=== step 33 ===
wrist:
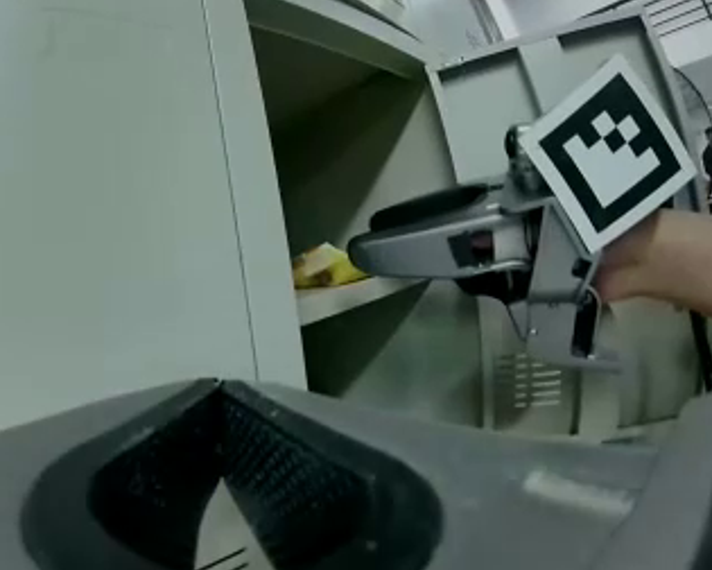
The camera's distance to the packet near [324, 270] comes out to 28.6 centimetres.
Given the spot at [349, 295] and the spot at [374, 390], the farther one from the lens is the spot at [374, 390].
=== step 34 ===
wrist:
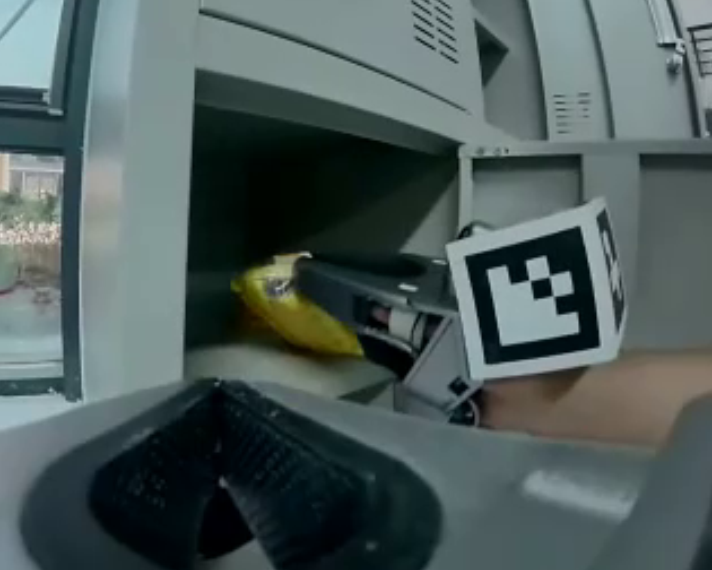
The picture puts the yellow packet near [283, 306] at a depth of 26.1 centimetres.
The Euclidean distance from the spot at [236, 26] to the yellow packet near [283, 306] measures 19.5 centimetres.
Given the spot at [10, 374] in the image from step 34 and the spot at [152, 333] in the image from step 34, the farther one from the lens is the spot at [10, 374] in the image from step 34.
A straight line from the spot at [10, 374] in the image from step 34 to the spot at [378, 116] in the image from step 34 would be 92.7 centimetres long.
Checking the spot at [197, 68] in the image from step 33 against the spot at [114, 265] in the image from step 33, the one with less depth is the spot at [114, 265] in the image from step 33.
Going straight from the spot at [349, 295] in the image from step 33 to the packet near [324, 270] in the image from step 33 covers 2.9 centimetres.
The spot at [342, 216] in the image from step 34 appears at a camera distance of 42.5 centimetres.
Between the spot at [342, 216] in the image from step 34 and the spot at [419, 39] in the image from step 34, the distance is 22.8 centimetres.
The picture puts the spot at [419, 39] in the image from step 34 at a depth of 23.3 centimetres.
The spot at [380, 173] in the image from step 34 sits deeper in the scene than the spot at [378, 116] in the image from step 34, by 16.2 centimetres.
